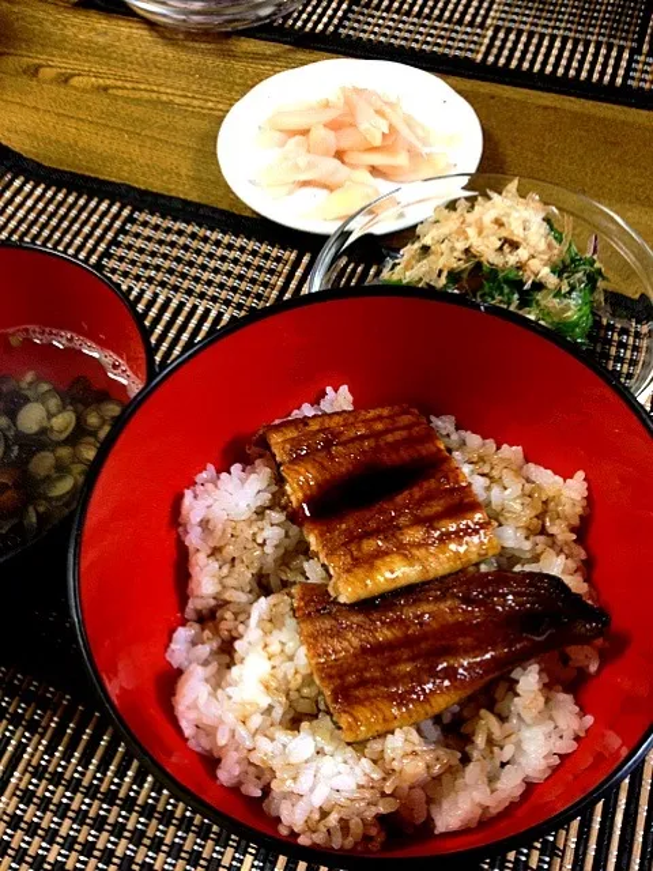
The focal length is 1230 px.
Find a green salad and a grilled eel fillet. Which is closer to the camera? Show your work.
Green salad: at (505, 261), depth ≈ 47.7 cm
Grilled eel fillet: at (434, 643), depth ≈ 34.9 cm
Compare the depths: 34.9 < 47.7
Closer: grilled eel fillet
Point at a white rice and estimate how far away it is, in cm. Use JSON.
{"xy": [286, 701], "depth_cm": 36.1}
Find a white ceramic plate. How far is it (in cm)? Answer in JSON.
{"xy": [321, 86], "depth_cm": 58.2}
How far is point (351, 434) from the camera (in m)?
0.383
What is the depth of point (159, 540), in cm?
38.4
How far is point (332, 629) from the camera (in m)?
0.350
